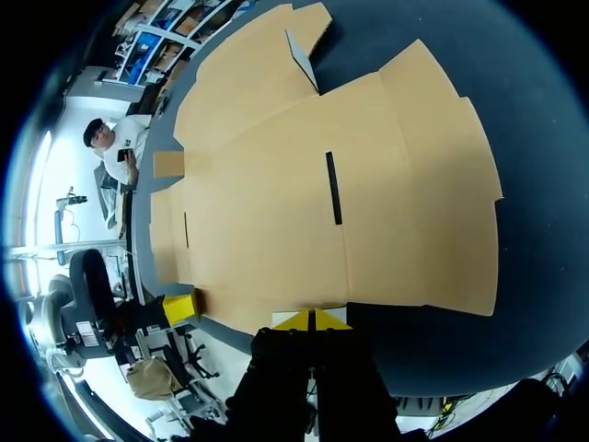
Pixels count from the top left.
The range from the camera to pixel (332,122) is 0.109 meters.
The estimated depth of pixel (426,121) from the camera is 0.079 meters.
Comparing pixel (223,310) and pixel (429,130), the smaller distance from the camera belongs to pixel (429,130).
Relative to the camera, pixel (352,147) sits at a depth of 0.103 meters.
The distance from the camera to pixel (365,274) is 0.101 meters.
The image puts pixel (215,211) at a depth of 0.170 meters.
